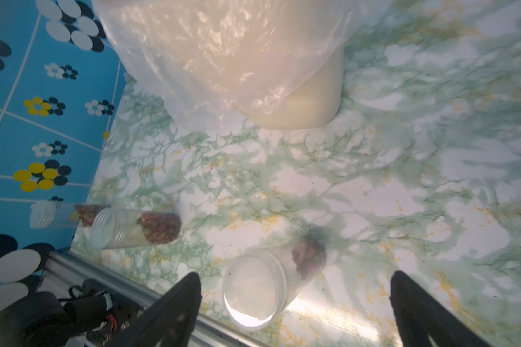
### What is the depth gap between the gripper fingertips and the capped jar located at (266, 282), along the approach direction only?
About 4.3 centimetres.

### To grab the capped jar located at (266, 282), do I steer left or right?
Confirmed: left.

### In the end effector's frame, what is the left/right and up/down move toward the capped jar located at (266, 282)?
It's 2.1 centimetres left and 6.0 centimetres down in the gripper's frame.

